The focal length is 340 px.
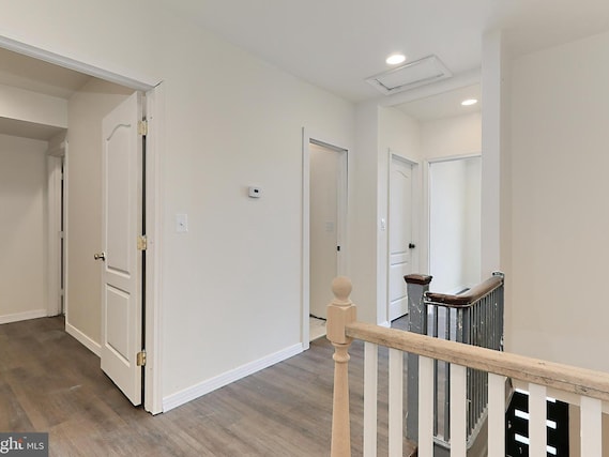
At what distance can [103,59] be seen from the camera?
75.1 inches

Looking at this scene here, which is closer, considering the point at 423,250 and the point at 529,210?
the point at 529,210

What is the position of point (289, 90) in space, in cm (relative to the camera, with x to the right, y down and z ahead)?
(-13, -123, 303)

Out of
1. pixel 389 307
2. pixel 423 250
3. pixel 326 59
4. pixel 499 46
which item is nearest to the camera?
pixel 499 46

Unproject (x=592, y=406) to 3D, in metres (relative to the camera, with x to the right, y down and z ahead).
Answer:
(0.69, 0.43, 0.79)

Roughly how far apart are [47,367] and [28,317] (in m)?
1.89

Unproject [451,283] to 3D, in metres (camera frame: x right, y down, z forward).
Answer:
(2.37, 0.88, 5.40)

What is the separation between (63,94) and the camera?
356 cm

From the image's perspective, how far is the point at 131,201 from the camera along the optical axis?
7.40 ft

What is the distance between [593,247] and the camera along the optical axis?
7.98ft

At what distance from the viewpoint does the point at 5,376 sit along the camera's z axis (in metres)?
2.69

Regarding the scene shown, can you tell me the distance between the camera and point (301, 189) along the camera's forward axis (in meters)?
3.15

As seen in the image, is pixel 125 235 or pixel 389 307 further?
pixel 389 307

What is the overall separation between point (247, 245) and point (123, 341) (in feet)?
3.49

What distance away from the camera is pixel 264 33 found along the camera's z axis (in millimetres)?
2398

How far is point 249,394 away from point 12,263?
3606mm

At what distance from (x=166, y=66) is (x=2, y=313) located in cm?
380

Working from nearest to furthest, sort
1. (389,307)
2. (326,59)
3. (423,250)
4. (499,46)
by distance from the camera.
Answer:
(499,46) → (326,59) → (389,307) → (423,250)

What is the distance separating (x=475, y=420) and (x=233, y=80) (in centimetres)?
266

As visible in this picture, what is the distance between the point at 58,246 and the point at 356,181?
378 cm

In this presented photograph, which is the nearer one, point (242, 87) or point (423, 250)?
point (242, 87)

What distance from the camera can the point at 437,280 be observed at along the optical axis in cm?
492

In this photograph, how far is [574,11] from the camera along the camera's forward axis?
2.10 metres
